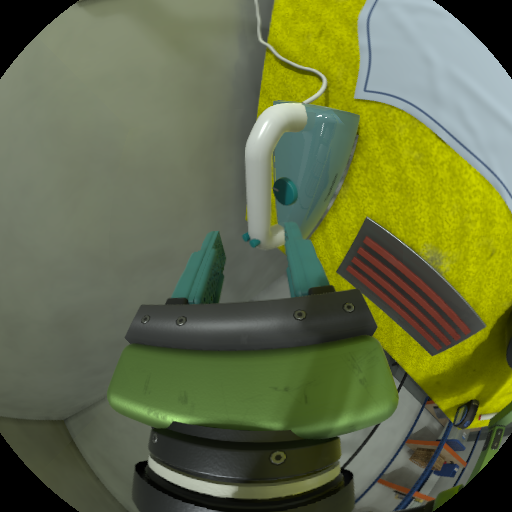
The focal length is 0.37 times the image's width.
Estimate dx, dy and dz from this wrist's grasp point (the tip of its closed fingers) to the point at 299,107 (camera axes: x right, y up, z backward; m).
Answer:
(0.050, 0.150, -0.003)

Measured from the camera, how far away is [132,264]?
1.388 ft

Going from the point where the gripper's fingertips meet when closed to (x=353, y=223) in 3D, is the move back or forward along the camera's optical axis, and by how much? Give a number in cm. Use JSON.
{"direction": "forward", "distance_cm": 11.9}

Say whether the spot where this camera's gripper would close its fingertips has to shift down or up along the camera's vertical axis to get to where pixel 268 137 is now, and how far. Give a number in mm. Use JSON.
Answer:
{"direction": "up", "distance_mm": 103}

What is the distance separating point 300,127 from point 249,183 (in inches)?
3.49

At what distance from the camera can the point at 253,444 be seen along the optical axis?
26 millimetres

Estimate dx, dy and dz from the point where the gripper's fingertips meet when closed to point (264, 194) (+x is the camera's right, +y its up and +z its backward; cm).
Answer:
(1.2, 5.7, -5.0)

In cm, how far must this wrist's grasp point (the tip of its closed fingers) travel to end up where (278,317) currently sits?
9.9

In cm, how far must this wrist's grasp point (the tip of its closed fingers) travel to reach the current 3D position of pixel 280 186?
12.9

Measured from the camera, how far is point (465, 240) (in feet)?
0.426

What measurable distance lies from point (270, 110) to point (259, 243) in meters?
0.168

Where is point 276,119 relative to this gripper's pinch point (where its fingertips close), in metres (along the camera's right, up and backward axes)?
(0.022, 0.121, 0.005)

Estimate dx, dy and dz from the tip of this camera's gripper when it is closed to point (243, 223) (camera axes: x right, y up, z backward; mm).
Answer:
(-43, 106, -519)

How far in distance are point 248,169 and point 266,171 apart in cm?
1.9

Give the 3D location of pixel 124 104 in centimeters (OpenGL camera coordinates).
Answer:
(-21.2, 24.5, -17.7)

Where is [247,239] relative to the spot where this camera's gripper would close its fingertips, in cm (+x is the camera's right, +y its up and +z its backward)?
(-1.0, 1.1, -10.7)

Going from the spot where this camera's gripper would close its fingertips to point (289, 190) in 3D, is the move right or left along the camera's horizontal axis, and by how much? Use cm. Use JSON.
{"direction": "right", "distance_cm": 4.7}

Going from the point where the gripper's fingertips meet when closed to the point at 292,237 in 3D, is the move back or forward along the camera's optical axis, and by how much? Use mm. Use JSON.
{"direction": "back", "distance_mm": 31}

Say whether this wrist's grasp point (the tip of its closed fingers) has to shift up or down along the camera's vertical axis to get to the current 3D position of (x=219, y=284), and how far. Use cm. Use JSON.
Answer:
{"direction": "down", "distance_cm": 3.2}

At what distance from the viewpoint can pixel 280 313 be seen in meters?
0.062
